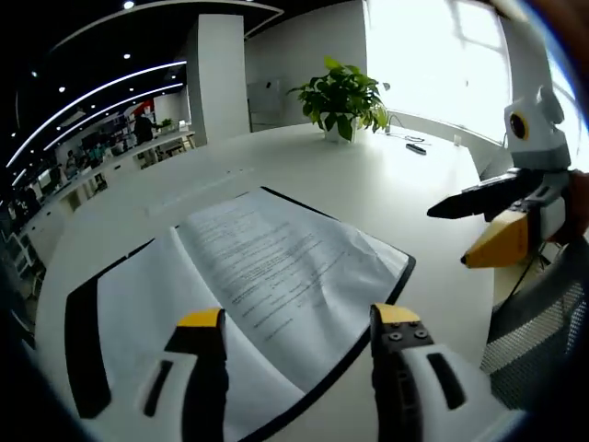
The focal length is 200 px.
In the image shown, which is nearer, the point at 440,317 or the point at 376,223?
the point at 440,317

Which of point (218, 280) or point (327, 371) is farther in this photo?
point (218, 280)

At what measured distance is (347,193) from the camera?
363mm

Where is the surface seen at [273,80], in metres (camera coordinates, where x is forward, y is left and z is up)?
(2.560, 0.373, 2.309)

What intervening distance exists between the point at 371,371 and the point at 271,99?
345.7 cm

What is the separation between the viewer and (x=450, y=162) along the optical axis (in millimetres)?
618

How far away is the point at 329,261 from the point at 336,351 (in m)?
0.101

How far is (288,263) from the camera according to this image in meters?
0.210

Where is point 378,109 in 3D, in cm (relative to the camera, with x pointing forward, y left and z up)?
(64.2, -33.4, 45.6)

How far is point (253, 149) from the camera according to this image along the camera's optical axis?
69.2cm

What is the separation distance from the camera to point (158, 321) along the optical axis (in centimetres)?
14.4

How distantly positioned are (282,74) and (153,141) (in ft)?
7.390

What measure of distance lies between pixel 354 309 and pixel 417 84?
2.399 m

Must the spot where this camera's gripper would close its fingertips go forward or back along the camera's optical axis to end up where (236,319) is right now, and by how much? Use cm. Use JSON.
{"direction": "forward", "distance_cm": 3.8}

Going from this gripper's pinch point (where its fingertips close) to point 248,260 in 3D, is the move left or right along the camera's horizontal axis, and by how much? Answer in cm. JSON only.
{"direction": "left", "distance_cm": 5.8}

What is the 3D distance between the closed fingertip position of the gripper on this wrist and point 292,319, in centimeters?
4.8

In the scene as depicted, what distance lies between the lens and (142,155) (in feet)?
9.779

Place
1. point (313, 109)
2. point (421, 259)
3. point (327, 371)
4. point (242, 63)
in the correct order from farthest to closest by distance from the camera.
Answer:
1. point (242, 63)
2. point (313, 109)
3. point (421, 259)
4. point (327, 371)

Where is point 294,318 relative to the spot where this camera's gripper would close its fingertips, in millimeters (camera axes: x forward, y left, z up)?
(40, 5, -26)

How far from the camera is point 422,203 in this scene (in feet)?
1.069

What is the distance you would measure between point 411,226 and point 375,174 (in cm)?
21.6

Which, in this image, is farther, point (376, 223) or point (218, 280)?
point (376, 223)

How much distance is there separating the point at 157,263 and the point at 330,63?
90.1 cm

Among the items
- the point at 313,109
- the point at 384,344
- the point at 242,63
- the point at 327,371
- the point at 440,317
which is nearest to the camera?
the point at 384,344

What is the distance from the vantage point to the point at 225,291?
18.0 centimetres

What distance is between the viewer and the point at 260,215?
297mm

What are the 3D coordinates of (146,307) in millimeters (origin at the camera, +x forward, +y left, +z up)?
(157, 173, -99)
